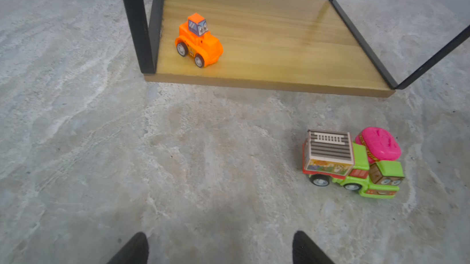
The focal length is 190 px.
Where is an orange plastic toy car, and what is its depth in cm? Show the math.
Pixel: (196, 42)
Endpoints: (179, 54), (210, 33)
Size in the image = sqrt((210 - 179)^2 + (54 - 33)^2) = 37 px
Real size ≈ 3.8 cm
Distance from the camera = focal length * real size / size in the image = 190 * 3.8 / 37 = 19.5 cm
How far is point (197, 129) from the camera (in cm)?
17.2
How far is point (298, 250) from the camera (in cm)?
8.6
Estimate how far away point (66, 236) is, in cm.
11.9
